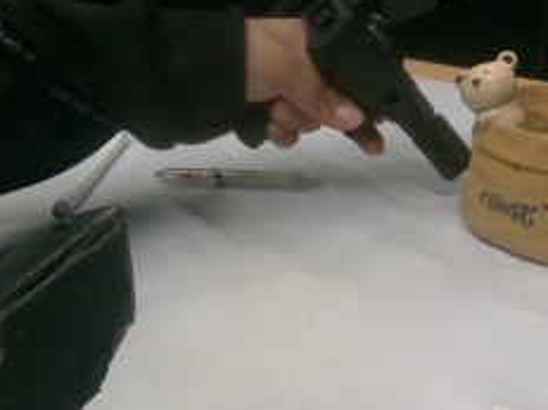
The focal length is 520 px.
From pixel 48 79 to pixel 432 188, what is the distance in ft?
0.803

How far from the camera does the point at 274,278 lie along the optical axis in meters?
0.301

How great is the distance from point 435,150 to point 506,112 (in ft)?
0.206

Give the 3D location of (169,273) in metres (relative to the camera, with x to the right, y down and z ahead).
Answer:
(-0.062, 0.042, 0.325)

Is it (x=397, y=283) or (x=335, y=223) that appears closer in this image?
(x=397, y=283)

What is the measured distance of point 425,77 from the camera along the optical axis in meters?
0.608

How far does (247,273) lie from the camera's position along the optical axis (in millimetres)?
308

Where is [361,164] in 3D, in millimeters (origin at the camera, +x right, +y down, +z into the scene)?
(70, -32, 403)

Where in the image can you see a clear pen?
(236, 176)

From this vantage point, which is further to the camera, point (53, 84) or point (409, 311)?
point (53, 84)

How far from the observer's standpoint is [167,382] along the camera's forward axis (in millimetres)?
249

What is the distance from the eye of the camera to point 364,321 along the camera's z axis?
0.838 feet

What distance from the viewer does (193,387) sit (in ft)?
0.796

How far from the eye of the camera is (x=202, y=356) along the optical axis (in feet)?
0.846

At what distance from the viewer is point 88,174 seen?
46.6cm

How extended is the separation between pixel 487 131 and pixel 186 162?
284 mm

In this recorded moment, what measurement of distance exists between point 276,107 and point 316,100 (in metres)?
0.028

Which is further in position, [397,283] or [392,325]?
[397,283]
